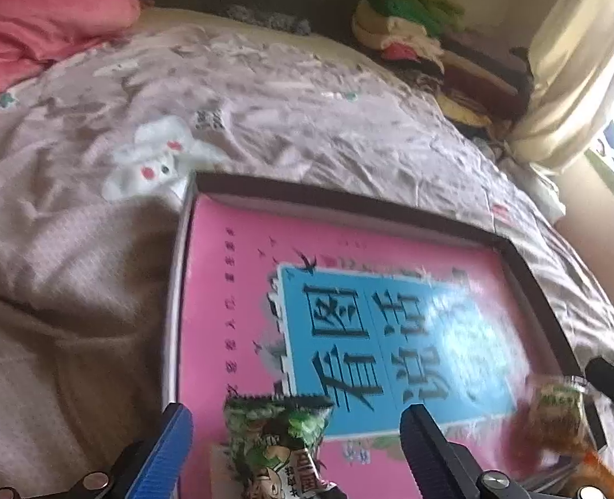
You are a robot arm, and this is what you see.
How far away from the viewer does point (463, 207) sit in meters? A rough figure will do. 0.43
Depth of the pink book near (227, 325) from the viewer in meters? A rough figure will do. 0.18
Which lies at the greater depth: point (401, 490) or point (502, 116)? point (502, 116)
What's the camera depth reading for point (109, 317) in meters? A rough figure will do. 0.14
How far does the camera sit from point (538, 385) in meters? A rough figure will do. 0.21
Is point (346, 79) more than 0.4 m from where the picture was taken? Yes
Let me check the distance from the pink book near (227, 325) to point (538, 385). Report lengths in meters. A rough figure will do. 0.22
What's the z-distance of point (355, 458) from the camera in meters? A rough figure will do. 0.15
